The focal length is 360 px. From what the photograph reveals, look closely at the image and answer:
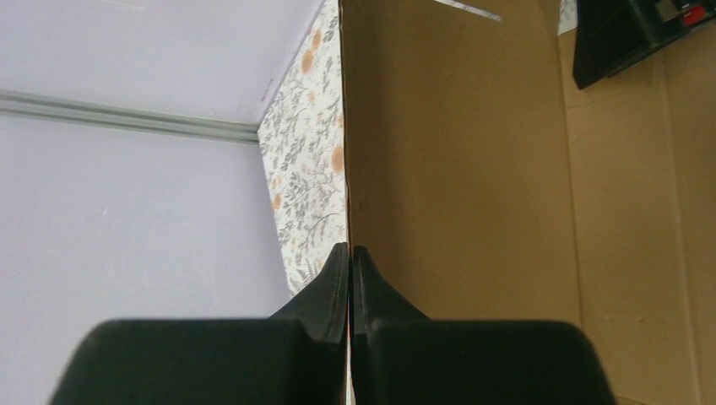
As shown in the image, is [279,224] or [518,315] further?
[279,224]

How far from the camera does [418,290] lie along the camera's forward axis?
19.2 cm

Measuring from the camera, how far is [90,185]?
0.60 m

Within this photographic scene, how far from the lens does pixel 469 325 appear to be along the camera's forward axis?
0.112 feet

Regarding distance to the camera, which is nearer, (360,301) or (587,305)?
(360,301)

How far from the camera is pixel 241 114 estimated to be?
30.82 inches

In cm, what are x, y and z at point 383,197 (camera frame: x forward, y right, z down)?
(19.0, 1.2, -0.5)

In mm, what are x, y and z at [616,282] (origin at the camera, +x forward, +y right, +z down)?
(235, 168, 49)

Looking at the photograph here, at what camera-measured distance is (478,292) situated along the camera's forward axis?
8.23 inches

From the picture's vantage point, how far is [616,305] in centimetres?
23.4

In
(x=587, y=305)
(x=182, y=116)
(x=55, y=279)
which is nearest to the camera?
(x=587, y=305)

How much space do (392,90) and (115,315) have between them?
0.56 meters

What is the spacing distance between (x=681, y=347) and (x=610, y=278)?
4.9cm

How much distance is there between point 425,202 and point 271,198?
1.822 feet

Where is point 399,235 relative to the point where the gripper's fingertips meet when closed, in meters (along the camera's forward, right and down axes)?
(0.042, 0.023, -0.003)

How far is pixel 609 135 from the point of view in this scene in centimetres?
24.0

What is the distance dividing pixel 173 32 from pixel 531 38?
0.56 metres

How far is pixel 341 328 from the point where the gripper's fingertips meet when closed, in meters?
0.08

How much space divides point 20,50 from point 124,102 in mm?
152

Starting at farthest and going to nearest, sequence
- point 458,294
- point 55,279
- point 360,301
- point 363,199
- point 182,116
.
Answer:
point 182,116, point 55,279, point 458,294, point 363,199, point 360,301

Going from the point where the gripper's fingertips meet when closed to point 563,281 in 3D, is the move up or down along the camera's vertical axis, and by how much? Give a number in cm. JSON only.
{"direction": "down", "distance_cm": 3.2}

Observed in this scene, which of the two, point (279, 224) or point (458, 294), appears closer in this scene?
point (458, 294)

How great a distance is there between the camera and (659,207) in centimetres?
21.9

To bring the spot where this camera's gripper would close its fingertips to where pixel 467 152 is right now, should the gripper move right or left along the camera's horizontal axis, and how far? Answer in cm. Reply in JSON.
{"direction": "right", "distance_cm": 6.7}

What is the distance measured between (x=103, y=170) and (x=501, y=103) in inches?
26.11

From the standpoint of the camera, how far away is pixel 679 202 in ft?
0.69

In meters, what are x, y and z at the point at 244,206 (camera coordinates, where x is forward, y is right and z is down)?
(0.737, -0.234, -0.001)
